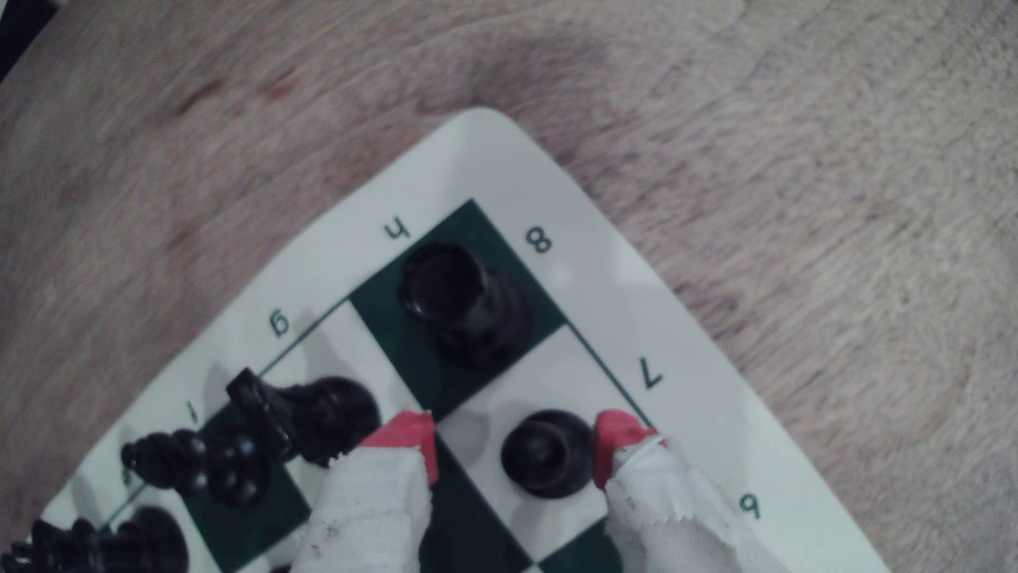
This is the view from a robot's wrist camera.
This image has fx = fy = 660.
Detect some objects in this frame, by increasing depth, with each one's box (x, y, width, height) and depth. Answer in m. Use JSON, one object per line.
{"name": "black chess pawn", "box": [399, 242, 135, 127], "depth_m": 0.116}
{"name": "black chess pawn", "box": [501, 410, 92, 89], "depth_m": 0.119}
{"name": "black chess pawn", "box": [226, 369, 155, 98], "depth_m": 0.124}
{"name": "black chess pawn", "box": [121, 428, 150, 79], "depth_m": 0.135}
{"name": "green white chess board", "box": [43, 110, 844, 463], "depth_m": 0.140}

